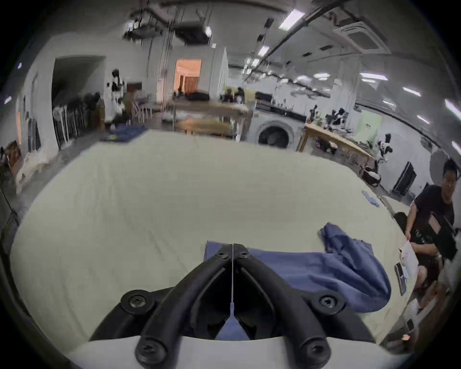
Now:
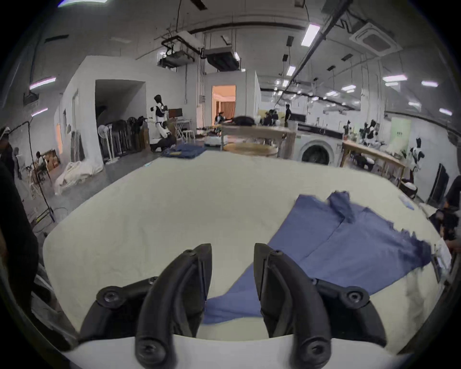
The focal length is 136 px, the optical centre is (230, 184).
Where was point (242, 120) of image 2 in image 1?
[197, 97]
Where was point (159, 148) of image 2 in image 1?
[113, 126]
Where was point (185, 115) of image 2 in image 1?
[144, 90]
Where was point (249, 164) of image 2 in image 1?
[190, 147]
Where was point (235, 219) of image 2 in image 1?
[148, 228]
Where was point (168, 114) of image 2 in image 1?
[126, 89]
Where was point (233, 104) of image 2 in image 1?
[196, 80]
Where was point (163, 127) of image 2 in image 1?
[119, 103]
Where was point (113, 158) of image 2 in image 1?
[68, 140]
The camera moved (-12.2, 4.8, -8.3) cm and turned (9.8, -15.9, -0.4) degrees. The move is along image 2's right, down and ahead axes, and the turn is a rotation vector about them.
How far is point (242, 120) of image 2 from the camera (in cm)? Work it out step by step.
Match in image 1: (197, 97)
Lens distortion: too large to triangulate
Estimated depth ~ 149.4 cm
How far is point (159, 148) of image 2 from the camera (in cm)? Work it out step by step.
Match in image 1: (113, 126)
Lens distortion: too large to triangulate
Estimated depth ~ 321.3 cm
